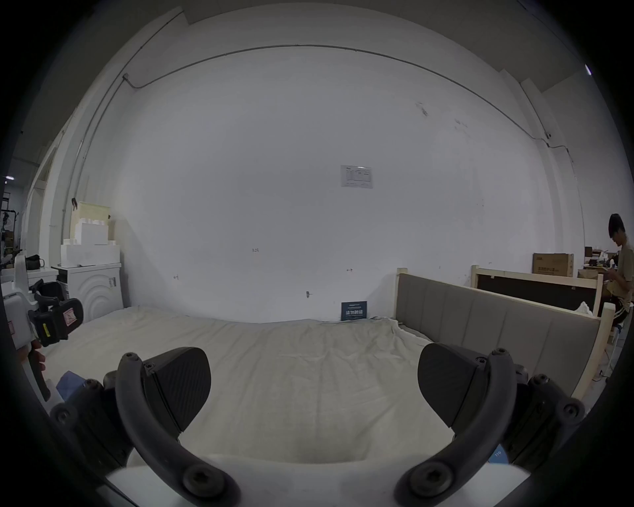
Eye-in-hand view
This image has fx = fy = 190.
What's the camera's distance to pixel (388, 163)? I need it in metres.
1.22 metres
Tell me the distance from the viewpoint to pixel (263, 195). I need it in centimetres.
116 centimetres
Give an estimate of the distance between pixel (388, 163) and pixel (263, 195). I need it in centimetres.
92 centimetres
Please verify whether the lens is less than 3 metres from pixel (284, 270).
Yes
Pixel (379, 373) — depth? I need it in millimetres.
562 millimetres
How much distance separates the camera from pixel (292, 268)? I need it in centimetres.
118 centimetres
